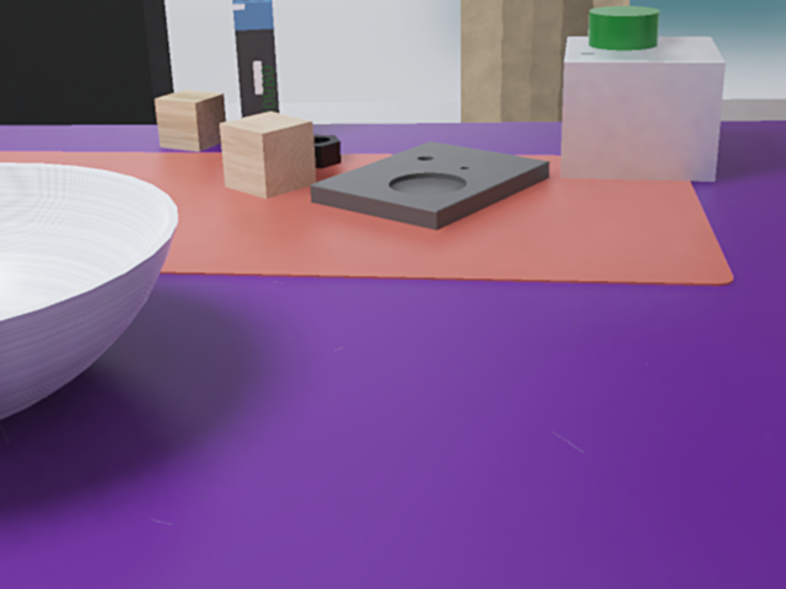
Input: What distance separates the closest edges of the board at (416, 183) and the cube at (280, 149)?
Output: 2 cm
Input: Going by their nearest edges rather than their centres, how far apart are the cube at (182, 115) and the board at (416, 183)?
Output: 13 cm
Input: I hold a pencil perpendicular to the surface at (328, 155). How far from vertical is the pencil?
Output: 90°
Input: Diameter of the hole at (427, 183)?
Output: 4 cm
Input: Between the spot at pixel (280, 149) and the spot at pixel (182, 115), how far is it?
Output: 13 cm
